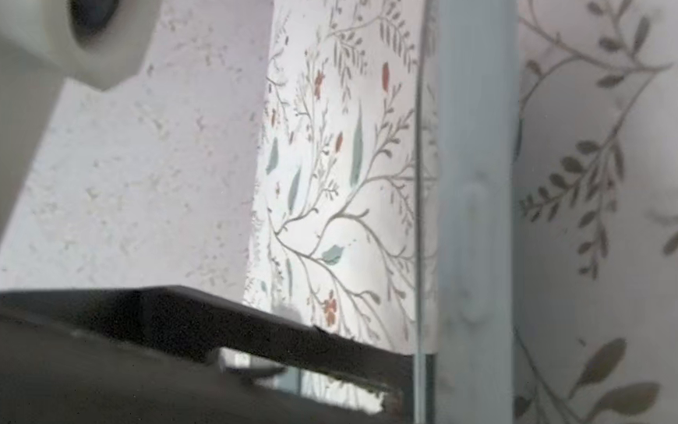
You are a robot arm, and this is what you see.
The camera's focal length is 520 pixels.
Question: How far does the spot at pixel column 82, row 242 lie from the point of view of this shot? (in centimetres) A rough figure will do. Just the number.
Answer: 47

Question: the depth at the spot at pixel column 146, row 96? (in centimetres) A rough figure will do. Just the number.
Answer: 46

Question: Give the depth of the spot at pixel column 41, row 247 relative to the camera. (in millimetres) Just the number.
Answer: 464

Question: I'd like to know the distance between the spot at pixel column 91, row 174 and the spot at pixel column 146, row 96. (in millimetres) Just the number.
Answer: 69

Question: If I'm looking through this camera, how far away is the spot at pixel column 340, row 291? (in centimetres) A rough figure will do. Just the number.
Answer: 23

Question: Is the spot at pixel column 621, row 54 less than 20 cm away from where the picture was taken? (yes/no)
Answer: yes

